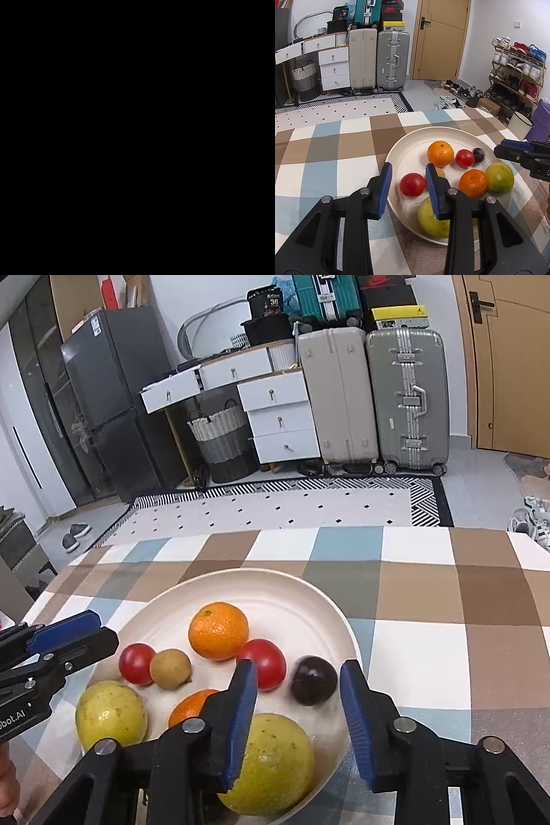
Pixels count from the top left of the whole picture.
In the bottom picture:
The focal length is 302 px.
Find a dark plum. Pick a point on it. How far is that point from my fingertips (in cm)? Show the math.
Where the fingertips would meet: at (300, 679), depth ≈ 12.9 cm
Dark plum: at (313, 680), depth ≈ 15.4 cm
Ahead = object depth − fingertip depth = 15.4 − 12.9 = 2.5 cm
Right of the fingertips ≈ 0.7 cm
Down from the fingertips ≈ 0.8 cm
Total distance = √(ahead² + right² + down²) = √(2.5² + 0.7² + 0.8²) = 2.7 cm
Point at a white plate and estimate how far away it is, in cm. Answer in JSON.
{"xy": [283, 583], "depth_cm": 21.9}
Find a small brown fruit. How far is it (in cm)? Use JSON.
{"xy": [170, 669], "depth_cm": 18.6}
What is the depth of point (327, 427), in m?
1.306
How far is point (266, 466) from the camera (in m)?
1.658
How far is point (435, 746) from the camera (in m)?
0.067
